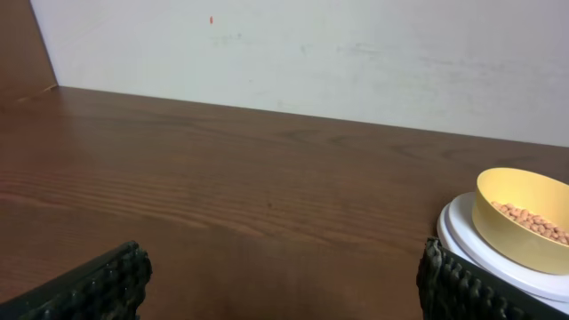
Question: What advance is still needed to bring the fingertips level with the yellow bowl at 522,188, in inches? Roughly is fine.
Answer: 8 in forward.

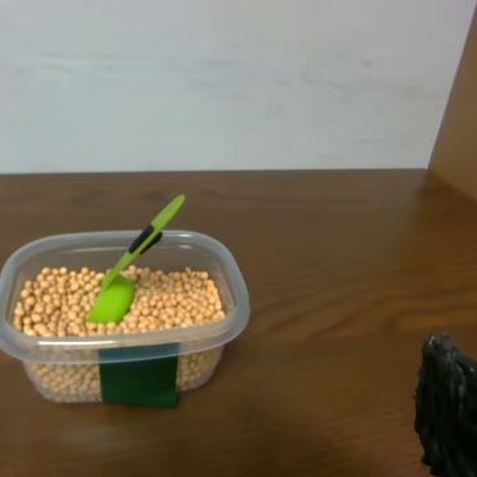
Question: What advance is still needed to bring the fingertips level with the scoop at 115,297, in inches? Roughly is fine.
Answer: 8 in forward.

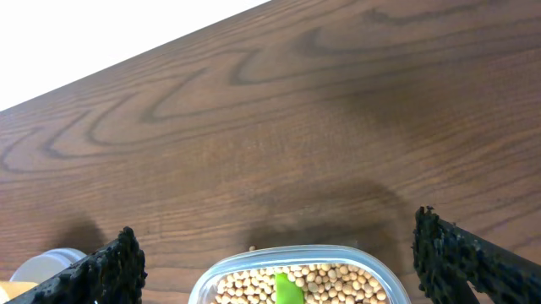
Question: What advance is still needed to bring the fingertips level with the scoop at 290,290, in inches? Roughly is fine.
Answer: 3 in forward.

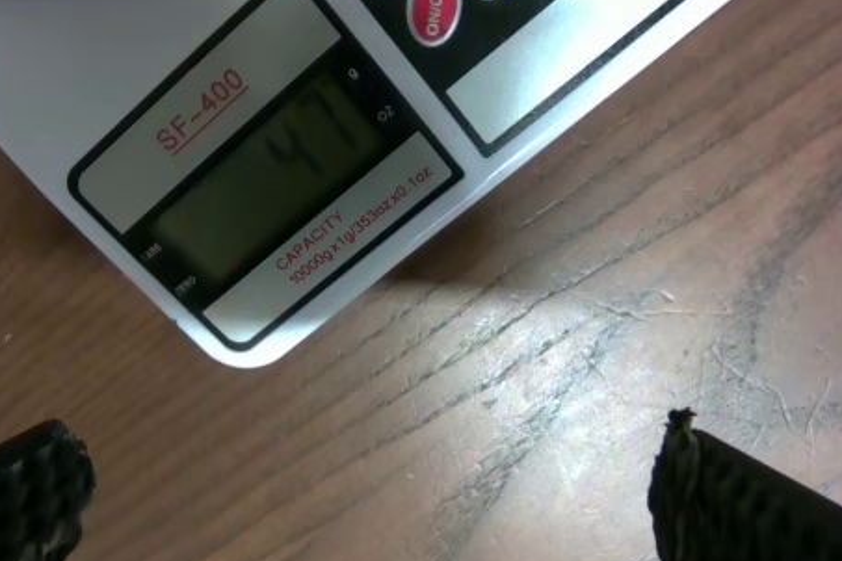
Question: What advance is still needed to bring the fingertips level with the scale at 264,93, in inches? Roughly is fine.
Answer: 2 in forward.

